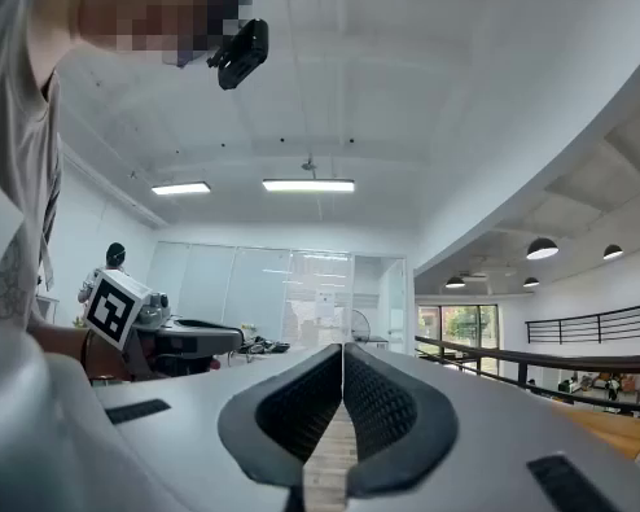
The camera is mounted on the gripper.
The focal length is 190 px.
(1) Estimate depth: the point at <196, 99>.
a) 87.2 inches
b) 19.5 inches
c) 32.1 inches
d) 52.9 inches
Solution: a
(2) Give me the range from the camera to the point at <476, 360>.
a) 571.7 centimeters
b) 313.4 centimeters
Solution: a
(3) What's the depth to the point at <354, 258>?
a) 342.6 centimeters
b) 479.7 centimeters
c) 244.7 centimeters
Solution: a
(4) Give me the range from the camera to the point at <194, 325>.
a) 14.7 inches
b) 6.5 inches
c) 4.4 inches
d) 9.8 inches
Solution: d
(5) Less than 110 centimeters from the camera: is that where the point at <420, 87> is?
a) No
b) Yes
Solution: a
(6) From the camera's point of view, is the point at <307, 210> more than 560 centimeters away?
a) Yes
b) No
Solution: b
